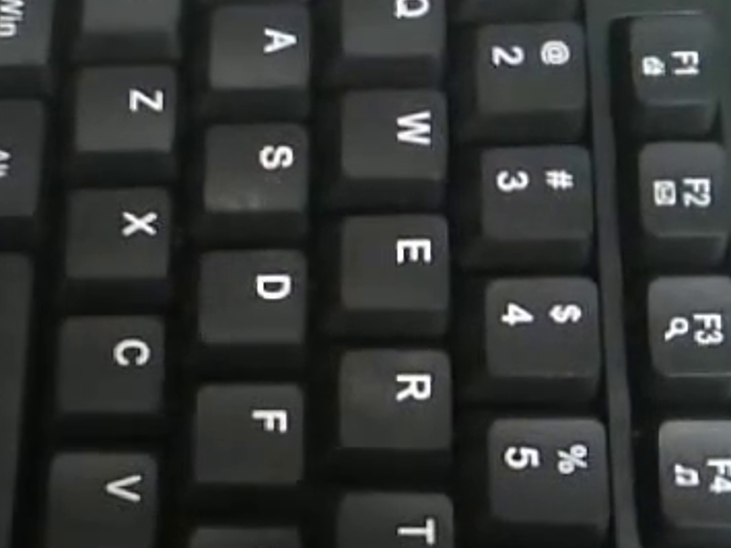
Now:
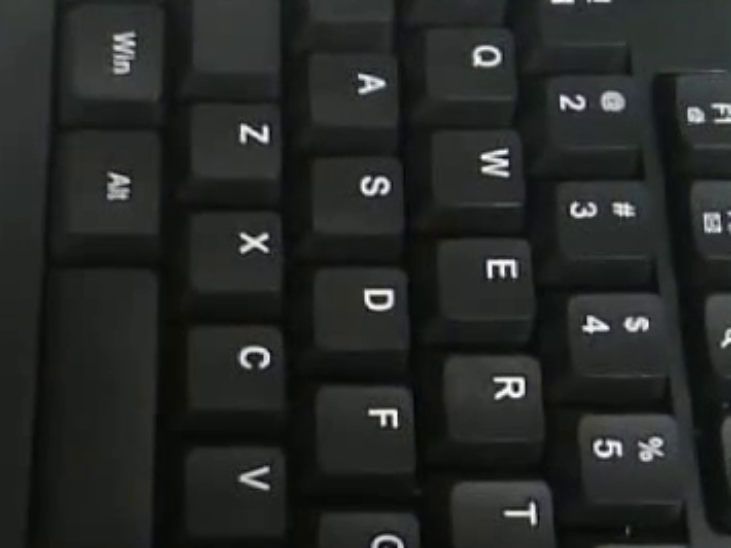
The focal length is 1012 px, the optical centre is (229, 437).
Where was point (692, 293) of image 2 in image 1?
[636, 276]
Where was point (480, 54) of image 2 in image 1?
[405, 2]
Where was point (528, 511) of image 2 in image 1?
[425, 529]
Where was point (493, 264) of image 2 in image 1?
[404, 245]
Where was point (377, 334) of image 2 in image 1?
[269, 326]
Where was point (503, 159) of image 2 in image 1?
[423, 123]
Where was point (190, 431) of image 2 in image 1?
[58, 435]
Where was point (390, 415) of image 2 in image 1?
[277, 417]
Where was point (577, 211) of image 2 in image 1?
[505, 182]
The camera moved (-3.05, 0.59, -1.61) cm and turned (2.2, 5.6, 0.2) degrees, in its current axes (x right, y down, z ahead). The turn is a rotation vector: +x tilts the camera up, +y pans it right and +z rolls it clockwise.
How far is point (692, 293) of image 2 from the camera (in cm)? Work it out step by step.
In image 1: (636, 276)
Lens distortion: small
With the camera's turn undone = (636, 276) rotated by (-2.2, -5.6, -0.2) degrees = (523, 319)
Parallax in x = 523 - 692 = -169 px
Pixels from centre = 523 - 229 = 294 px
Depth = (focal length * move right - pixels from centre * move ahead) / parallax = (1012 * (-3.05) - 294 * (-1.61)) / (-169) = (-3086.6 - (-473.34)) / (-169) = -2613.26 / (-169) = 15.5 cm
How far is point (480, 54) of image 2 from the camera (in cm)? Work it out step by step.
In image 1: (405, 2)
Lens distortion: small
With the camera's turn undone = (405, 2) rotated by (-2.2, -5.6, -0.2) degrees = (301, 52)
Parallax in x = 301 - 480 = -179 px
Pixels from centre = 301 - 229 = 72 px
Depth = (focal length * move right - pixels from centre * move ahead) / parallax = (1012 * (-3.05) - 72 * (-1.61)) / (-179) = (-3086.6 - (-115.92)) / (-179) = -2970.68 / (-179) = 16.6 cm
